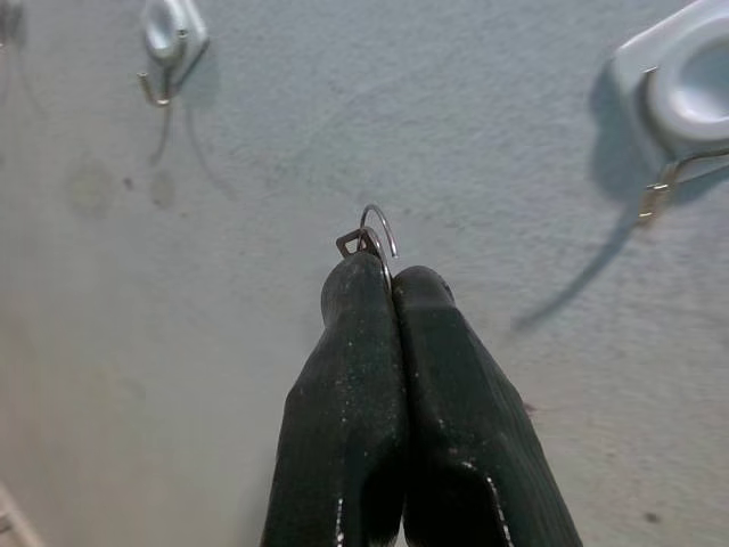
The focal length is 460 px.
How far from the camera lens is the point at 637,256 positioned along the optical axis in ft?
0.436

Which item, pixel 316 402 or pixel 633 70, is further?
pixel 633 70

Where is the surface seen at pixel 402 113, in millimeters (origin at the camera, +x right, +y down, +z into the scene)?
(14, -57, 169)

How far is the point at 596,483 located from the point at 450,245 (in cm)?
9.6

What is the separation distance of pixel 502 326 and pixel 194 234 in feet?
0.620

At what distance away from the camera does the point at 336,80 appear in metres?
0.184

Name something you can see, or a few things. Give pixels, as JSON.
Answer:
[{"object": "key ring", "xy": [378, 230]}]

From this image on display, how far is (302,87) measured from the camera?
195 mm

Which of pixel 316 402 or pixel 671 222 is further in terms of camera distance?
pixel 671 222

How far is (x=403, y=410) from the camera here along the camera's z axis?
6.0 centimetres

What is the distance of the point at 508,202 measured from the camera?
0.153 meters

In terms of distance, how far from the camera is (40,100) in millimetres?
363

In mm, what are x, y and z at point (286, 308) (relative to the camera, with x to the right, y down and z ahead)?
(-40, 20, 236)

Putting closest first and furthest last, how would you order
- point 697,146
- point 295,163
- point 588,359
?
point 697,146 < point 588,359 < point 295,163

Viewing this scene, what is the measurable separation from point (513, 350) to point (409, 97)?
3.86 inches

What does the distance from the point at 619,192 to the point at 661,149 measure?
15 mm

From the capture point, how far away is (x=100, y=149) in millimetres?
319

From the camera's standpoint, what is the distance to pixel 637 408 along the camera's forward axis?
143mm
